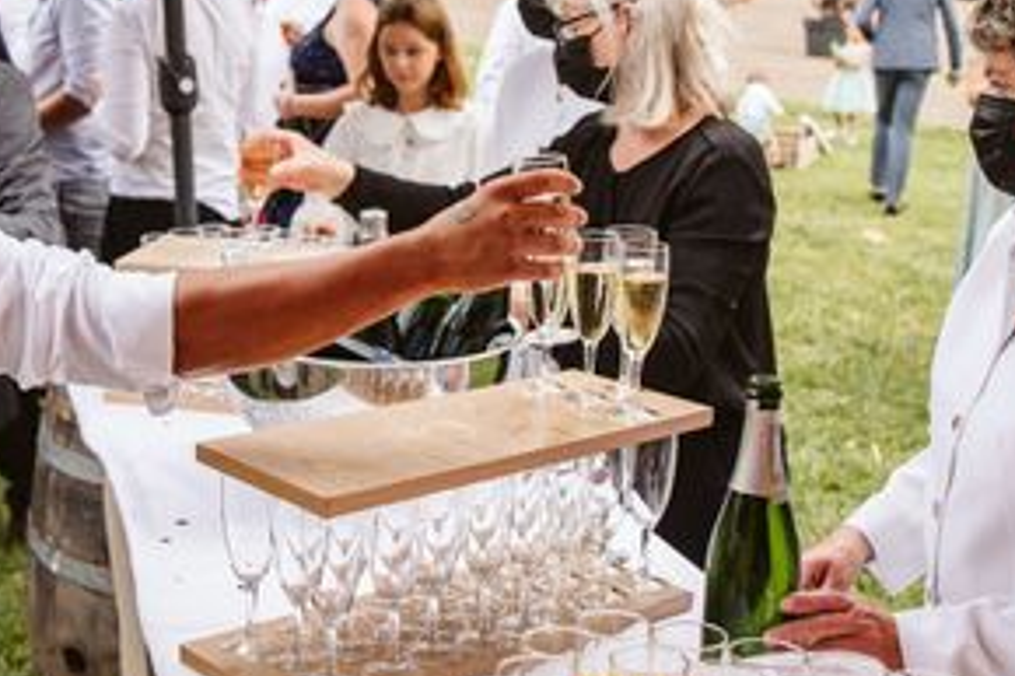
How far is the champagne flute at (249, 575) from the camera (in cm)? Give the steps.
Opposite edges: (240, 481), (251, 654)
Actual size: about 23.9 cm
Size in the image = sqrt((251 - 240)^2 + (654 - 481)^2) = 173 px
Focal length: about 1570 px
Depth = focal length * actual size / size in the image = 1570 * 23.9 / 173 = 216.9 cm
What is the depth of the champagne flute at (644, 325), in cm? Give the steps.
Opposite edges: (646, 233), (632, 396)
Actual size: about 24.7 cm
Size in the image = sqrt((646 - 632)^2 + (396 - 233)^2) = 164 px
Depth = focal length * actual size / size in the image = 1570 * 24.7 / 164 = 236.5 cm
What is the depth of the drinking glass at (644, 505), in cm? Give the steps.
Opposite edges: (649, 441), (635, 574)
Actual size: about 20.2 cm
Size in the image = sqrt((649 - 635)^2 + (574 - 441)^2) = 134 px
Depth = focal length * actual size / size in the image = 1570 * 20.2 / 134 = 236.7 cm
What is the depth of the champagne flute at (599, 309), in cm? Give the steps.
Opposite edges: (605, 229), (586, 372)
Actual size: about 21.9 cm
Size in the image = sqrt((605 - 586)^2 + (372 - 229)^2) = 144 px
Depth = focal length * actual size / size in the image = 1570 * 21.9 / 144 = 238.8 cm
